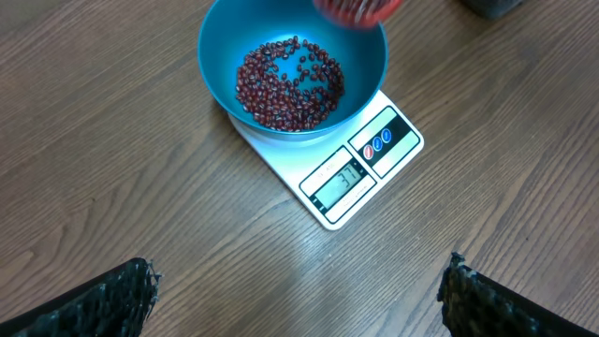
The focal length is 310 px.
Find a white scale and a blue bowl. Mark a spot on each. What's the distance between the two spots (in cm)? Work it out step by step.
White scale: pixel (335, 168), depth ≈ 32.4 cm
Blue bowl: pixel (244, 23), depth ≈ 30.7 cm
Gap in the image plane ≈ 17.3 cm
Depth gap = 32.4 - 30.7 = 1.7 cm
Total distance = √(gap in the image plane² + depth gap²) = √(17.3² + 1.7²) = 17.4 cm
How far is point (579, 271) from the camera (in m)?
0.33
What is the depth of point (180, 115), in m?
0.35
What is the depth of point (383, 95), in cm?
34.6
